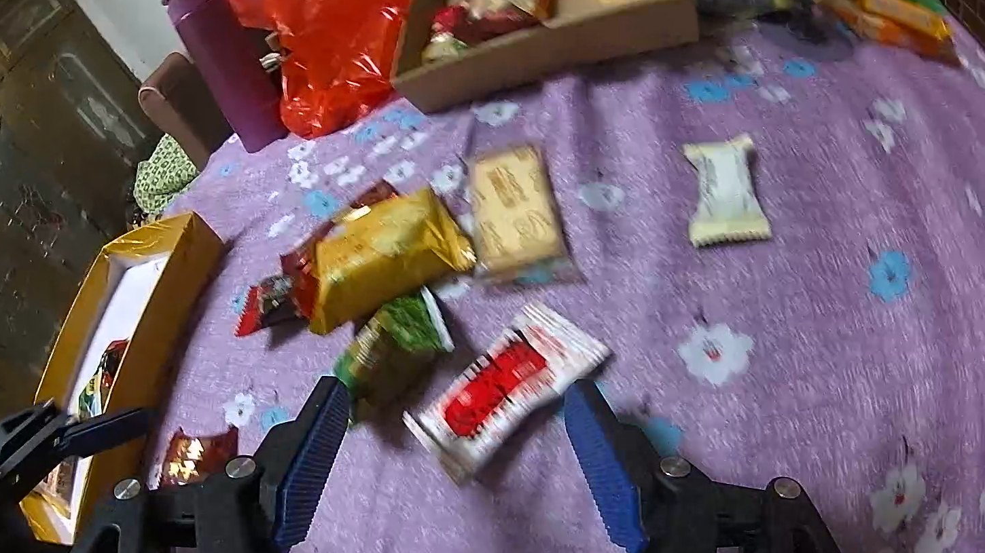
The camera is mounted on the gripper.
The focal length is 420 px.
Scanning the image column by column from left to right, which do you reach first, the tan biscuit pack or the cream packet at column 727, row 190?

the tan biscuit pack

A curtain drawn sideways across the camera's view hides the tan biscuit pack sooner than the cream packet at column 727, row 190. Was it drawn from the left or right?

left

